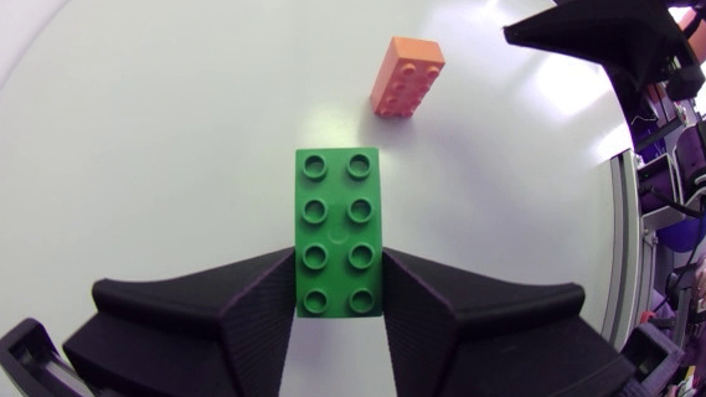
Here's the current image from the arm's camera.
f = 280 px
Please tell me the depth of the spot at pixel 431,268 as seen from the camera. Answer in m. Roughly 0.077 meters from the viewpoint.
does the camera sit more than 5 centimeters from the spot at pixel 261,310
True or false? true
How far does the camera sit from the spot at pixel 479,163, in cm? About 20.9 centimeters from the camera.
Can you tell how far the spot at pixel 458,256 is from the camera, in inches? It's 7.3 inches away.
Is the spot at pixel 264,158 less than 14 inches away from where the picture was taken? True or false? true
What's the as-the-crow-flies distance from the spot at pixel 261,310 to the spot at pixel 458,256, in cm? Looks like 15.7 centimeters.
